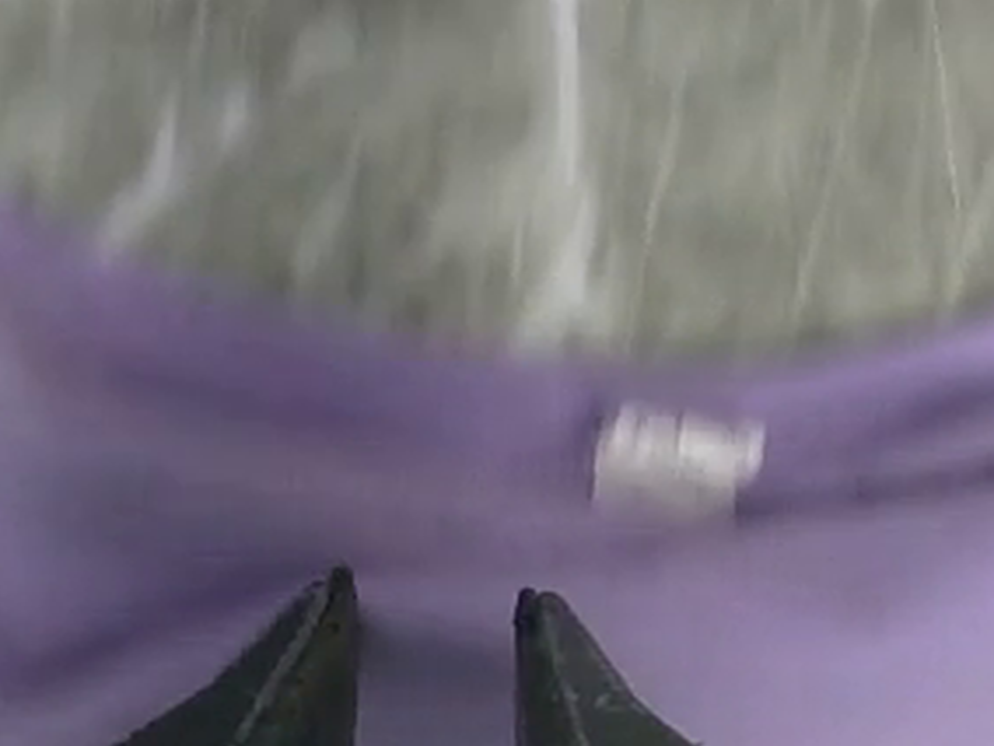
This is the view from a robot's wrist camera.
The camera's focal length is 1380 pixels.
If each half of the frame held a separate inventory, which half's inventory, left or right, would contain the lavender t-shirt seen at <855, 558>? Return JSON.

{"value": "right"}

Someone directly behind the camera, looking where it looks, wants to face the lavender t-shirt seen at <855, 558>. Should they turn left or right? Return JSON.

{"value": "right"}

